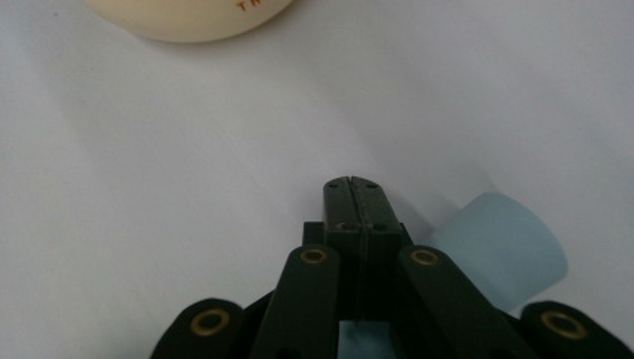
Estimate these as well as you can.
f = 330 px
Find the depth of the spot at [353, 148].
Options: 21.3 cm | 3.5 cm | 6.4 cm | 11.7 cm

11.7 cm

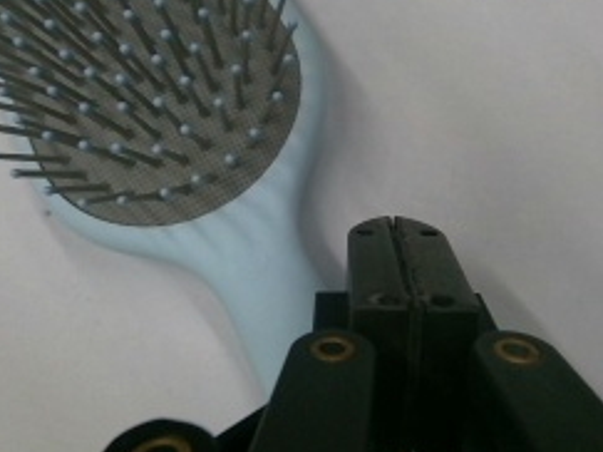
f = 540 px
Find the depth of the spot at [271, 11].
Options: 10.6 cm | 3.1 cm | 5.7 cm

10.6 cm

